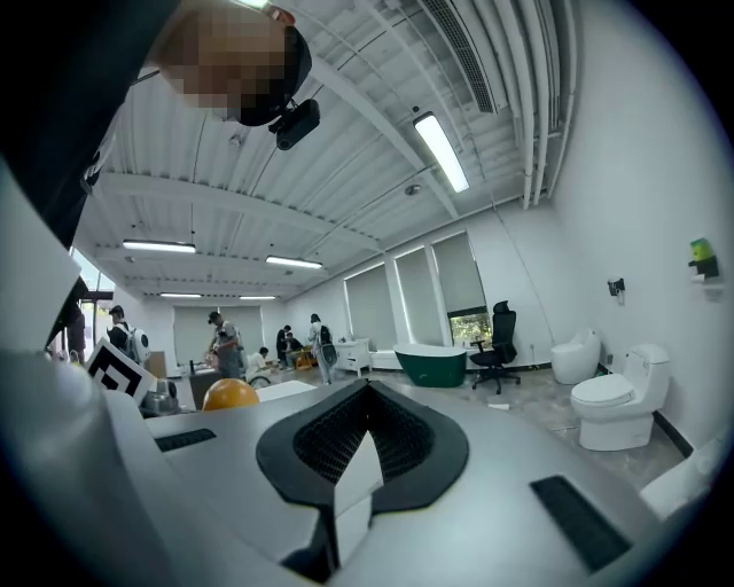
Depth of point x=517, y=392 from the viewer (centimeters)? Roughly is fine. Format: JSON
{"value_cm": 154}
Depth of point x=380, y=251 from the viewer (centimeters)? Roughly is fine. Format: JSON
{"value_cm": 362}
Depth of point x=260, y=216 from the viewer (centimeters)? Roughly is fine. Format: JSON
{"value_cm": 190}
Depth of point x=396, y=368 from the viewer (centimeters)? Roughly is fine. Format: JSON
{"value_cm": 349}
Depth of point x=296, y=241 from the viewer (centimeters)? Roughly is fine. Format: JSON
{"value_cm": 304}
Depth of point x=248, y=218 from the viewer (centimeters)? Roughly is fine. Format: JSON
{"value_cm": 209}
